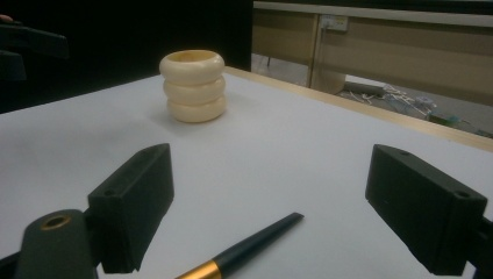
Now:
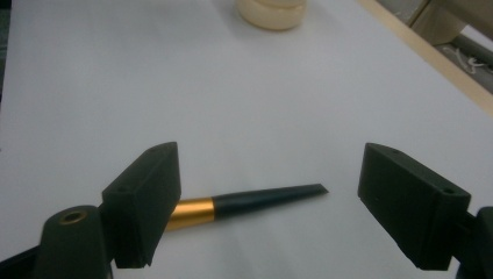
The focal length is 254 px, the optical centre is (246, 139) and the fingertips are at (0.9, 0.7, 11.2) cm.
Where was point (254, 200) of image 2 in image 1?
[248, 246]
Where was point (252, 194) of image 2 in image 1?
[245, 242]
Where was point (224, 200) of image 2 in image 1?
[224, 256]
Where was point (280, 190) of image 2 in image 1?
[266, 229]
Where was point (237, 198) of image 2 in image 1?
[234, 250]
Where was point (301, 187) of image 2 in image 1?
[281, 220]
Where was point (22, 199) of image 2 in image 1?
out of view
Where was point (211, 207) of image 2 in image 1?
[215, 267]
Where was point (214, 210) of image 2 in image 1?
[219, 269]
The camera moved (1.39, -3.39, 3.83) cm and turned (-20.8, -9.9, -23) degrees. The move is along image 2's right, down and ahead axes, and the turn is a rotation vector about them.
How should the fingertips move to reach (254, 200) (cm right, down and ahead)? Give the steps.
Match in image 1: (248, 246)
Lens distortion: small
With the camera's turn undone = (248, 246) rotated by (20.8, 9.9, 23) degrees = (268, 152)
Shift in y = 152 - 200 = -48 px
Pixels from centre = 152 - 139 = 13 px
Depth = (focal length * move down - pixels from centre * move ahead) / shift = (254 * (-3.39) - 13 * 3.83) / (-48) = (-861.06 - 49.79) / (-48) = -910.85 / (-48) = 19.0 cm
Right of the camera = (x - centre x) * depth / focal length = (254 - 246) * 19.0 / 254 = 0.6 cm
Down from the camera = (y - centre y) * depth / focal length = (200 - 139) * 19.0 / 254 = 4.6 cm
From the fingertips = (right, down, depth) - fingertips = (0.6, 4.6, 19.0) - (0.9, 0.7, 11.2) = (-0.3, 3.9, 7.8) cm
Between the fingers? no
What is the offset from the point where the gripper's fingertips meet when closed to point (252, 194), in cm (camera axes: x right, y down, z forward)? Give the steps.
Match in image 1: (245, 242)
Lens distortion: small
With the camera's turn undone = (245, 242) rotated by (20.8, 9.9, 23) degrees = (267, 148)
Shift in y = 148 - 194 = -46 px
Pixels from centre = 148 - 139 = 9 px
Depth = (focal length * move down - pixels from centre * move ahead) / shift = (254 * (-3.39) - 9 * 3.83) / (-46) = (-861.06 - 34.47) / (-46) = -895.53 / (-46) = 19.5 cm
Right of the camera = (x - centre x) * depth / focal length = (252 - 246) * 19.5 / 254 = 0.5 cm
Down from the camera = (y - centre y) * depth / focal length = (194 - 139) * 19.5 / 254 = 4.2 cm
From the fingertips = (right, down, depth) - fingertips = (0.5, 4.2, 19.5) - (0.9, 0.7, 11.2) = (-0.4, 3.5, 8.3) cm
Between the fingers? no
